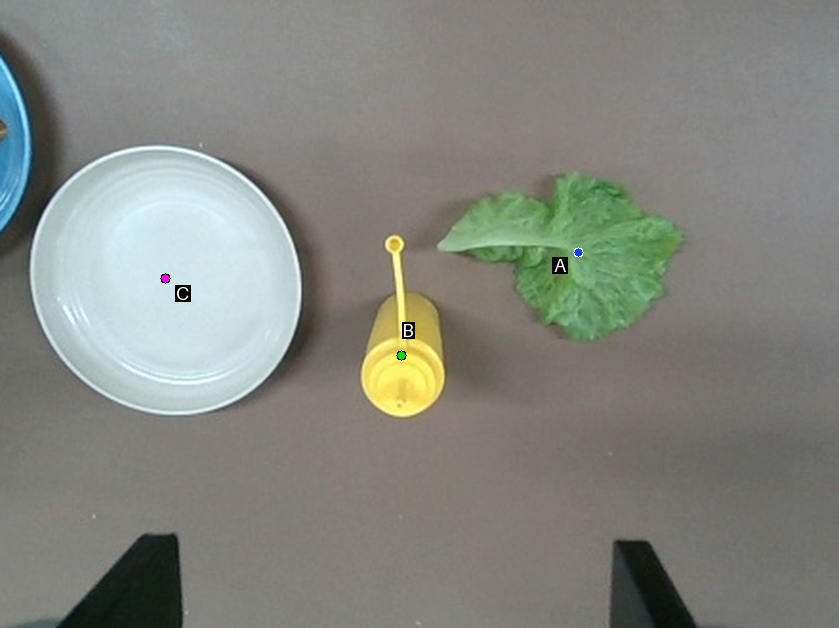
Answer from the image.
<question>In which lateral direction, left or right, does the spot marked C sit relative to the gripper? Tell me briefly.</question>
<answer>Left for the spot marked C.</answer>
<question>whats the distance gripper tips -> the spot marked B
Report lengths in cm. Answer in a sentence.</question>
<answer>It measures 25.1 cm.</answer>
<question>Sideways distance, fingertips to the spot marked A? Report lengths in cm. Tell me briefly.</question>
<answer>Around 10.6 cm right.</answer>
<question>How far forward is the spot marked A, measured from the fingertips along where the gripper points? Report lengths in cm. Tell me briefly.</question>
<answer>Close to 37.3 cm.</answer>
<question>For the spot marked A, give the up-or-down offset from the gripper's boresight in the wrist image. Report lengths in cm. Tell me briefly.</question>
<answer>Should be 4.3 cm up.</answer>
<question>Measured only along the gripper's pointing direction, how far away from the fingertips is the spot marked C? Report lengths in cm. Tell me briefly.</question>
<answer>Around 39.4 cm forward.</answer>
